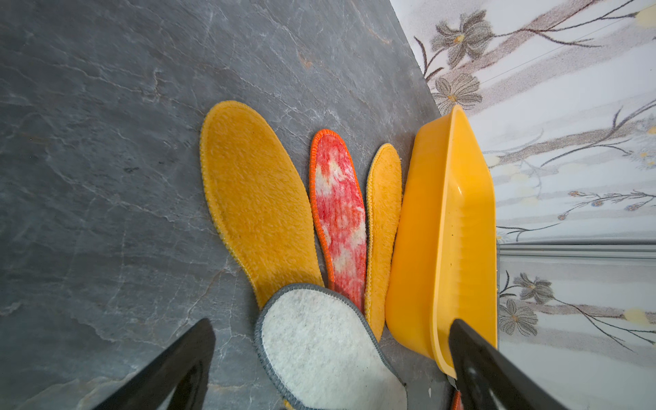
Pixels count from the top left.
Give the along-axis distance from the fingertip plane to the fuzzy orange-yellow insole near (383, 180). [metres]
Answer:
About 0.218 m.
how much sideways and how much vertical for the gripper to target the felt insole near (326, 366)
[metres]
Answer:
0.006 m to the left and 0.104 m down.
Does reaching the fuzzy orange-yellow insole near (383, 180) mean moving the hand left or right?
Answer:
Right.
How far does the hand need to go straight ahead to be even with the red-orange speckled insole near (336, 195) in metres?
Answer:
About 0.147 m.
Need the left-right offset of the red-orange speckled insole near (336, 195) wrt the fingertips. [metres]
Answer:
0.003 m to the right.
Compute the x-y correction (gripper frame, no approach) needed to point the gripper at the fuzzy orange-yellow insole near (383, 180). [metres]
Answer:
0.066 m to the right and 0.024 m down.
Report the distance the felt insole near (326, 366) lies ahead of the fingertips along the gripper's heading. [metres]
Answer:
About 0.046 m.
